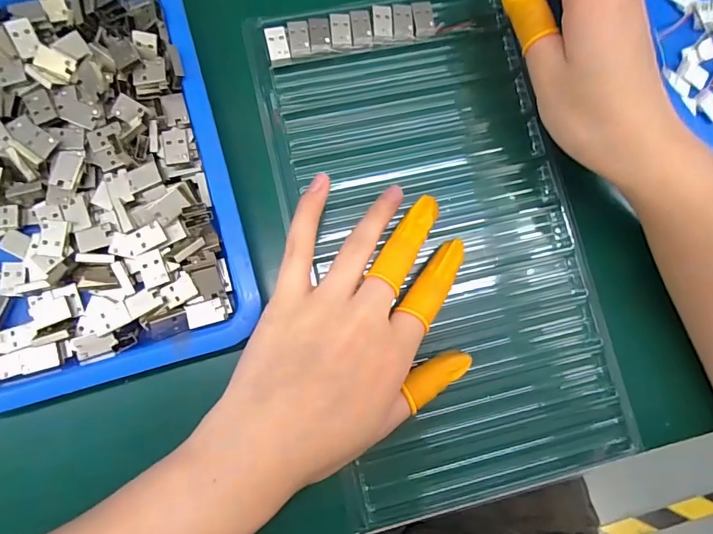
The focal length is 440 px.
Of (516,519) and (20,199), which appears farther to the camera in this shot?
(516,519)

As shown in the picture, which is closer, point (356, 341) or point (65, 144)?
point (356, 341)

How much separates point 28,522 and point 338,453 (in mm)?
175

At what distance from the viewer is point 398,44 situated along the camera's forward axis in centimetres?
26.6

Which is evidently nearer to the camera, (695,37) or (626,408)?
(626,408)

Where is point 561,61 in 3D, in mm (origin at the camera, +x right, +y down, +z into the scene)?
(99, -99, 213)

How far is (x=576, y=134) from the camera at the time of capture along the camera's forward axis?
223 mm

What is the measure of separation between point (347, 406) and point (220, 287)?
0.292 ft

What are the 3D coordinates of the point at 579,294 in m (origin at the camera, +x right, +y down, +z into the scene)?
(0.128, 0.016, 0.254)

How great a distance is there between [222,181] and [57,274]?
0.094 meters

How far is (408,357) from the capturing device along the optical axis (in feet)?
0.670

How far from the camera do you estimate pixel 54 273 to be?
222 mm

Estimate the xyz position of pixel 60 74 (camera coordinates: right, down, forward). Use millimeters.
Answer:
(-159, -103, 238)

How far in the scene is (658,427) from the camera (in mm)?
250

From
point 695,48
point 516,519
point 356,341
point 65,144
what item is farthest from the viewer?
point 516,519

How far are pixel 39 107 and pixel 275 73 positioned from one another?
12.5 cm

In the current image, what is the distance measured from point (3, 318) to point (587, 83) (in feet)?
1.016

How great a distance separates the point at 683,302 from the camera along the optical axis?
0.245 m

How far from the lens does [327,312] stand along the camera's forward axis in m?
0.202

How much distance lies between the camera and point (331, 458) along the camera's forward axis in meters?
0.197

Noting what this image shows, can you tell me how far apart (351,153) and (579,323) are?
0.541 ft

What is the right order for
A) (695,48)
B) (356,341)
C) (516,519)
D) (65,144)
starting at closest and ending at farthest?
(356,341) → (65,144) → (695,48) → (516,519)

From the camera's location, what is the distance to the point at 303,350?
0.194m
